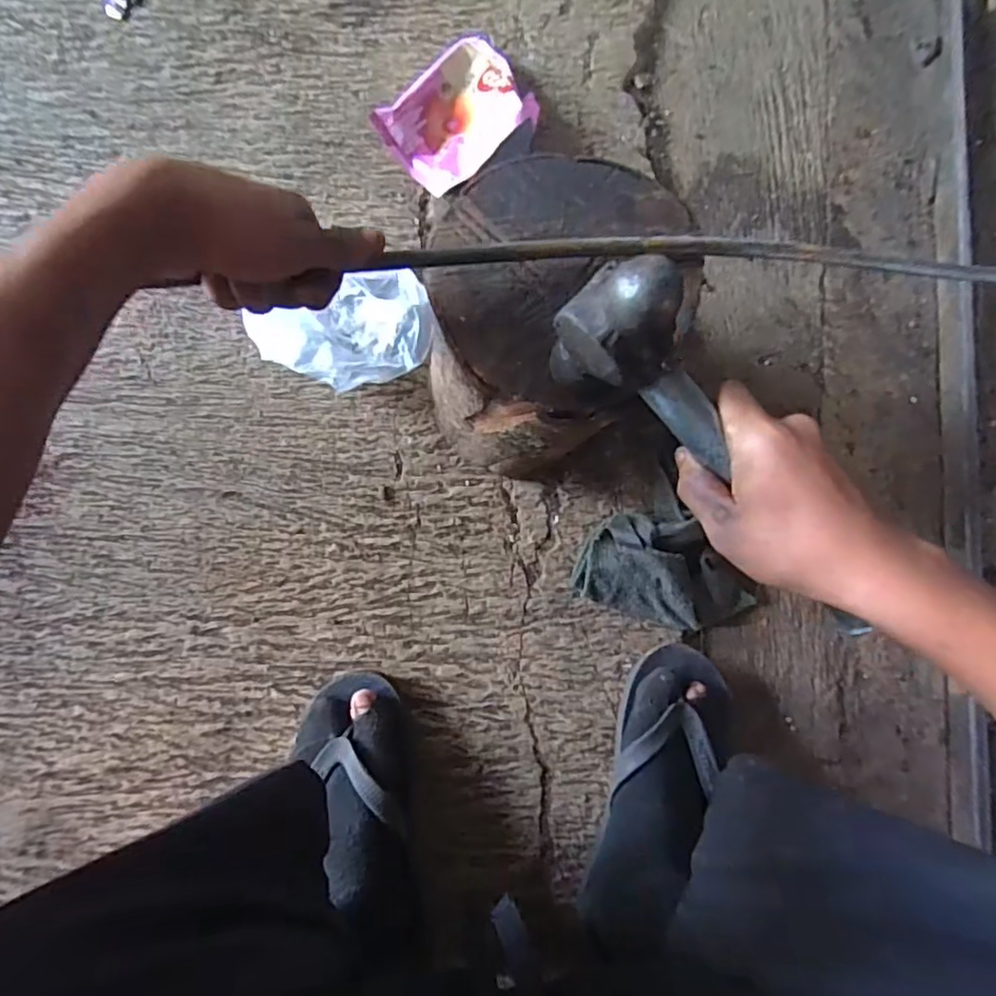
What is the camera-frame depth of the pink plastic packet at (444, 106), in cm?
61.7
